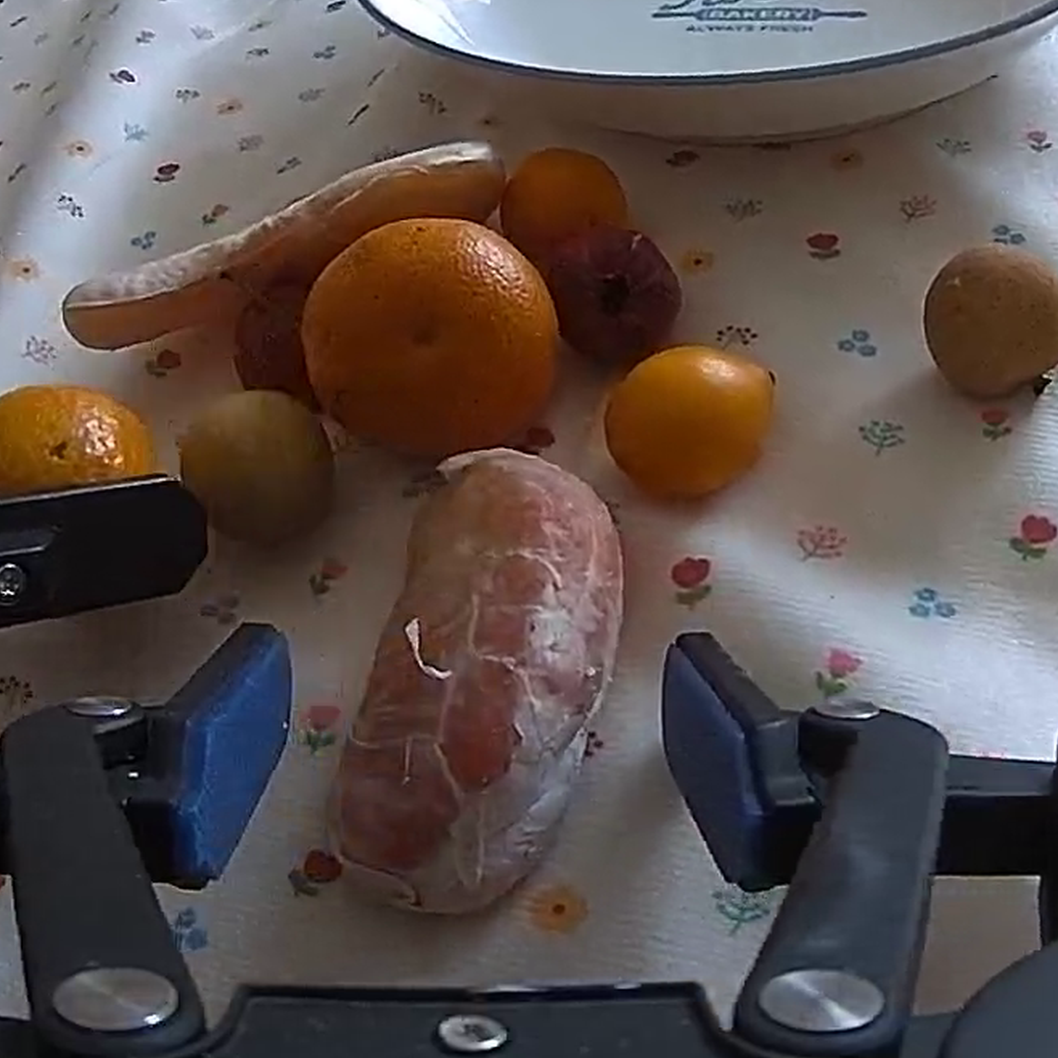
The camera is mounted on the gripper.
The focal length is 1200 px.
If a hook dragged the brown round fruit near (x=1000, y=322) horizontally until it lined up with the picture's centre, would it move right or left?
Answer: left
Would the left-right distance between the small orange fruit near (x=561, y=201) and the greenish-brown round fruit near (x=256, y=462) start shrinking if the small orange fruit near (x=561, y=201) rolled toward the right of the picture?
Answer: no
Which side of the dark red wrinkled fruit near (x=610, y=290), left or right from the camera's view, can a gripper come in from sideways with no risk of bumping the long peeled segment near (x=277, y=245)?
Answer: right
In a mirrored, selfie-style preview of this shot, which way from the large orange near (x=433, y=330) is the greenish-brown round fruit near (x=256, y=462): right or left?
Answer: right
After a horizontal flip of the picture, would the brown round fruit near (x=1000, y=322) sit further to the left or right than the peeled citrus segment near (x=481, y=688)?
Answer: left
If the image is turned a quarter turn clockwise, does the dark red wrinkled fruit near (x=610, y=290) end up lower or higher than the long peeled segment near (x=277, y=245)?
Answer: lower
